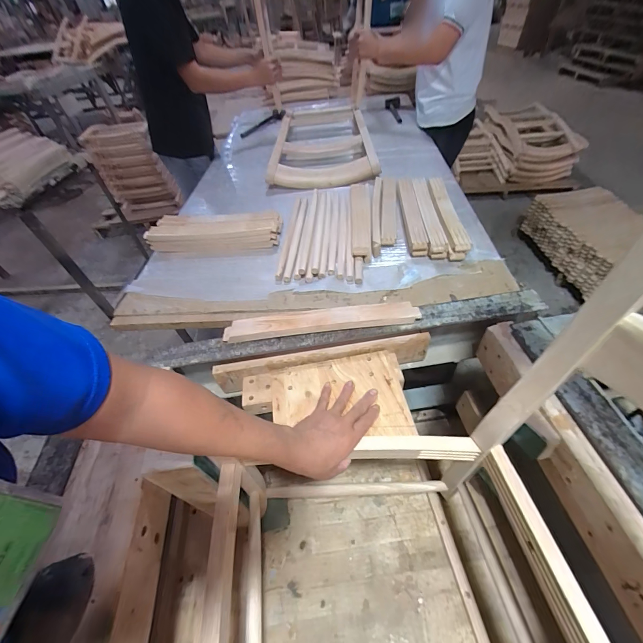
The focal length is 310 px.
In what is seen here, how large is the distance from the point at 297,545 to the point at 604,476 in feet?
2.136

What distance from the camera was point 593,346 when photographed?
0.313 meters

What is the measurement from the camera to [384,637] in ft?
2.107

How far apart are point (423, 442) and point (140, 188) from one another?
2753 mm

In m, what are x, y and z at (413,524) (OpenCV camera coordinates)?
(0.227, 0.500, 0.767)

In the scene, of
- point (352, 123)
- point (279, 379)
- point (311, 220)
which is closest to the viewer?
point (279, 379)

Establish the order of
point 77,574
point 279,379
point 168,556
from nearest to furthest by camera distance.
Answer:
1. point 77,574
2. point 279,379
3. point 168,556

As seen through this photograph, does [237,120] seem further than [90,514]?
Yes

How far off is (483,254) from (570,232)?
120.8 centimetres

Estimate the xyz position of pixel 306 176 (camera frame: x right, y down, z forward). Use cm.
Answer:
(-5.3, -52.1, 112.0)

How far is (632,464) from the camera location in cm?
41.7

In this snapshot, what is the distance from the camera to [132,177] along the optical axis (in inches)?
92.36

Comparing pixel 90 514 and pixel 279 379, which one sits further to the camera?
pixel 279 379

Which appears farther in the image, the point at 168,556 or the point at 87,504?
the point at 168,556

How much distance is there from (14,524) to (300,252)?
0.755 metres

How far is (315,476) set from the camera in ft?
1.510

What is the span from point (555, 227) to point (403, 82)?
1123 mm

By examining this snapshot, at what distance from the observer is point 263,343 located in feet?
2.041

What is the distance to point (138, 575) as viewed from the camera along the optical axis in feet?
1.363

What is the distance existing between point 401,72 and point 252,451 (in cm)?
184.9

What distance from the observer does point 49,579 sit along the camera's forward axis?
14.22 inches

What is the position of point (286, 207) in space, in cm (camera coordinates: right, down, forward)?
(-12.2, -39.5, 107.9)

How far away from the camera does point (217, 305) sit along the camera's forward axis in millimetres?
788
